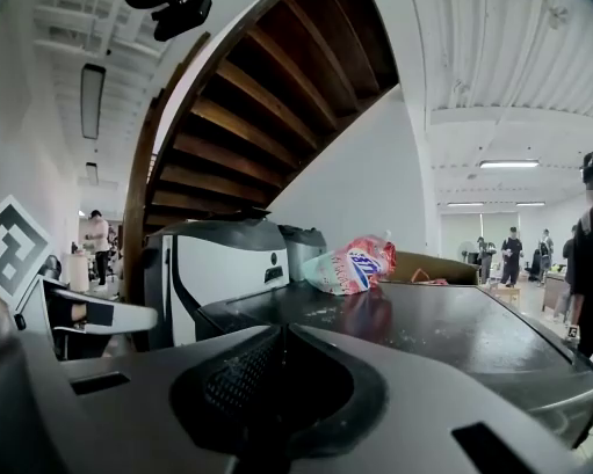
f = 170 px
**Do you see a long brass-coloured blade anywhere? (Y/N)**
N

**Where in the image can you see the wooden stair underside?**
(x=280, y=90)

